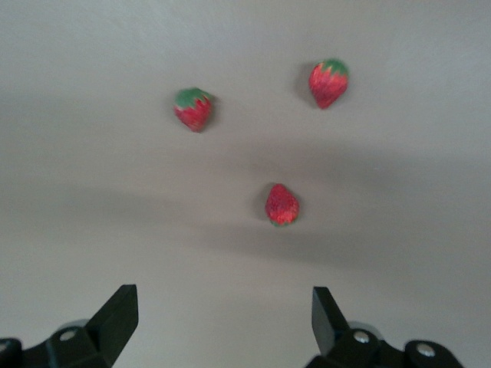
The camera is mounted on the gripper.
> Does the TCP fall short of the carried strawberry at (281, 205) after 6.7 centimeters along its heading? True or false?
true
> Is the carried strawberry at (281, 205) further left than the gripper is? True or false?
false
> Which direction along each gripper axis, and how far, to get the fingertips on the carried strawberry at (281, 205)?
right by 4.3 centimeters, up by 3.0 centimeters, forward by 10.7 centimeters
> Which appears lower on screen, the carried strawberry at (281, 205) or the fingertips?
the fingertips
